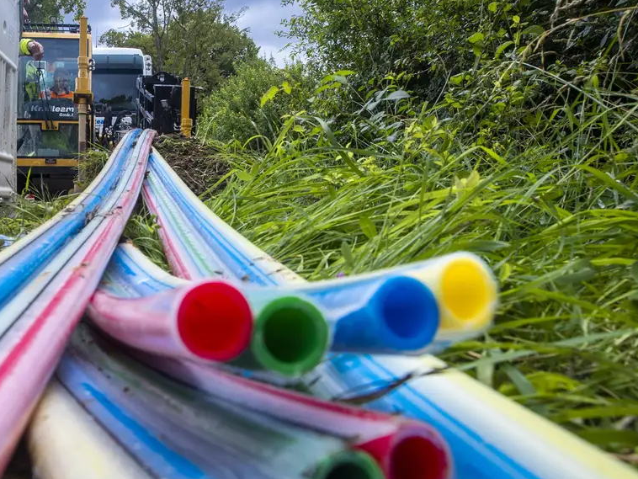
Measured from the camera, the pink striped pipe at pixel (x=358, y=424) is 21.2 centimeters away.
